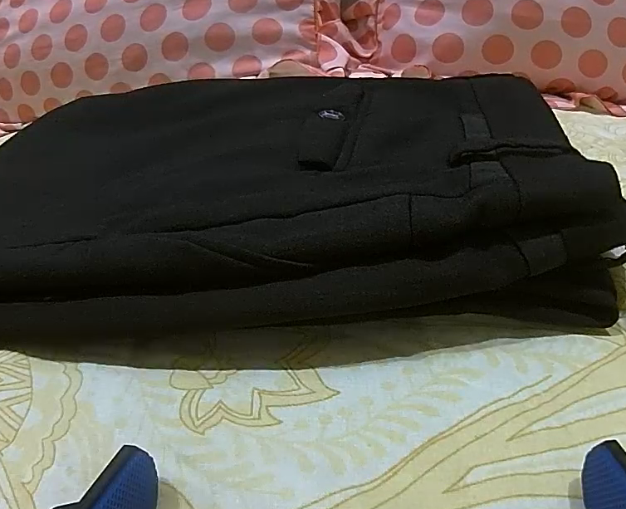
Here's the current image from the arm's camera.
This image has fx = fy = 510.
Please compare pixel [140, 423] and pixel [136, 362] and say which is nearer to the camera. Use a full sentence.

Of pixel [136, 362] and pixel [140, 423], the one nearer the lens is pixel [140, 423].

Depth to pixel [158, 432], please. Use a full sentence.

The scene depth at pixel [158, 432] is 12.8 centimeters.

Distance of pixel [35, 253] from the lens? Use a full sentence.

In camera coordinates, pixel [35, 253] has a depth of 16.1 centimeters.

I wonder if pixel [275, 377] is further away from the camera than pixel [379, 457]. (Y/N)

Y

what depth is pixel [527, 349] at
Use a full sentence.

Pixel [527, 349] has a depth from the camera of 14.5 centimeters.

